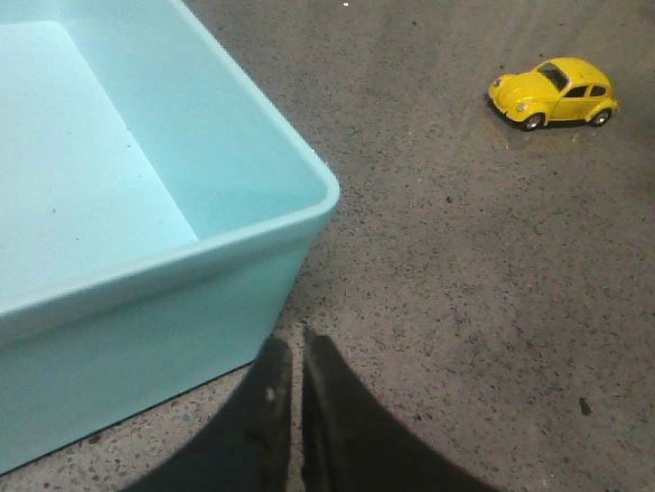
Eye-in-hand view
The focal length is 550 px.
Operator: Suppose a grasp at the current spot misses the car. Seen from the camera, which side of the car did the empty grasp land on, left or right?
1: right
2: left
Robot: 2
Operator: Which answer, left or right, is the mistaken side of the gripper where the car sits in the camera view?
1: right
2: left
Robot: 2
